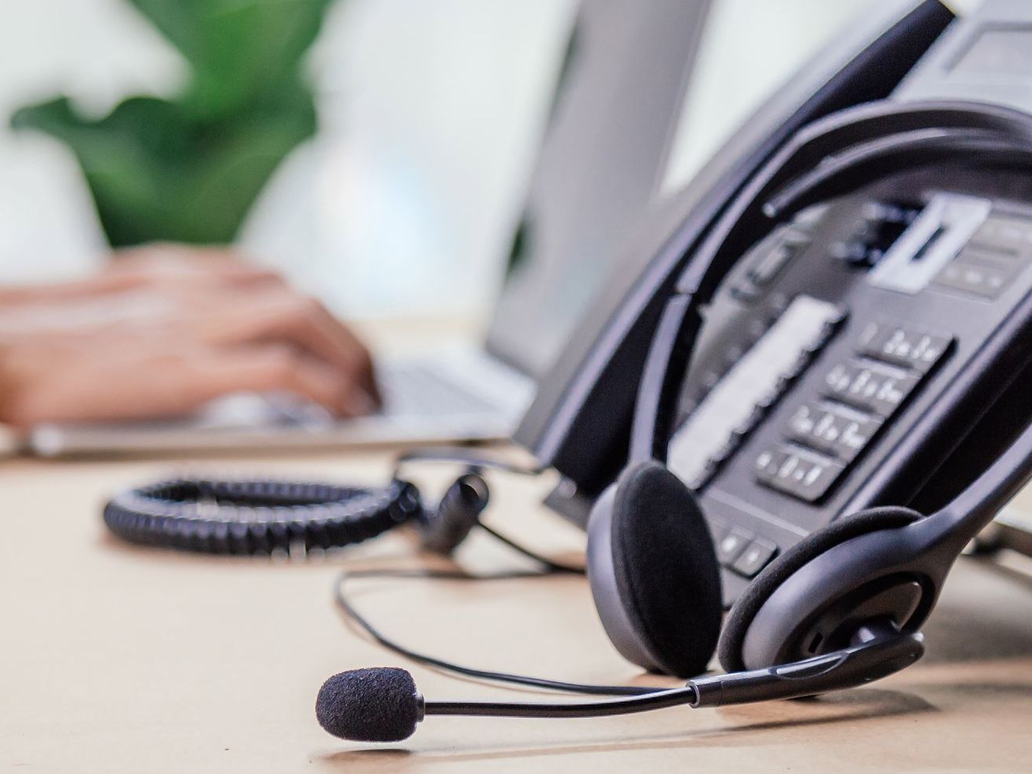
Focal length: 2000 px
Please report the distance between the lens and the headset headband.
About 23.9 inches
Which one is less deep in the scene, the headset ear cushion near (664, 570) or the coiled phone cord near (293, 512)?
The headset ear cushion
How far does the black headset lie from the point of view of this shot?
About 19.2 inches
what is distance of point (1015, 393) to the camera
About 21.1 inches
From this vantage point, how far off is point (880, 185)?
About 24.8 inches
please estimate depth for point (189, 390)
About 37.0 inches
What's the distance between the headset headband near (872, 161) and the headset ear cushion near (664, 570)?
About 6.4 inches
